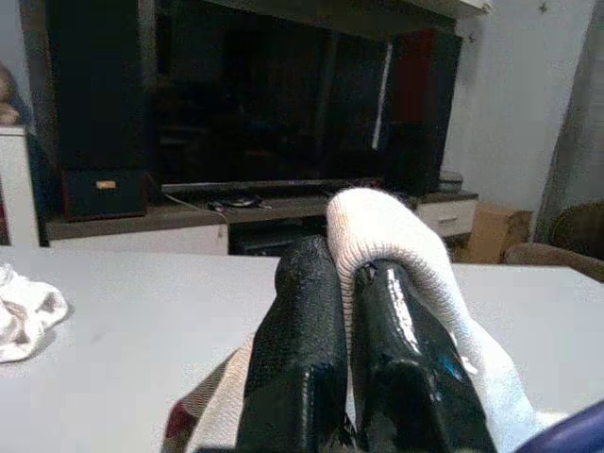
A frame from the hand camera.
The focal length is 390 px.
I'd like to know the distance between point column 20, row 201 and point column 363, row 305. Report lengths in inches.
Around 49.7 inches.
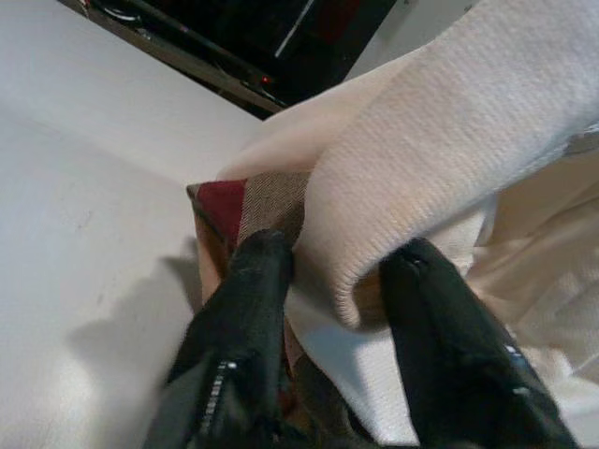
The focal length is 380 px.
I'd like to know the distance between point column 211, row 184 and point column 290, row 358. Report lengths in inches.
Around 2.8 inches.
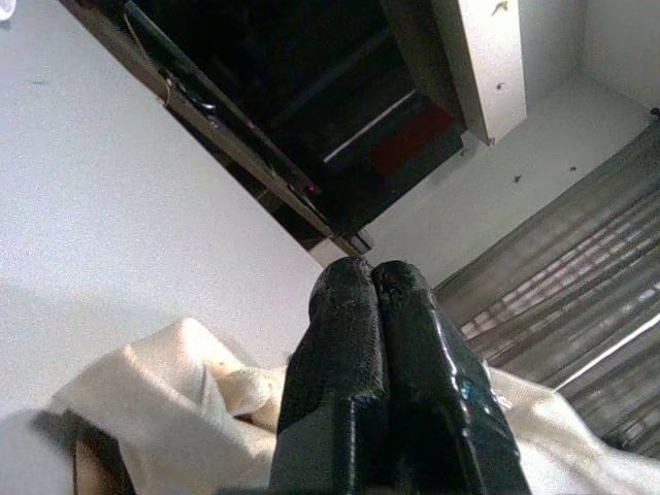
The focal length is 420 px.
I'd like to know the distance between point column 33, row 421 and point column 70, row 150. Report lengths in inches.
Around 8.5 inches.
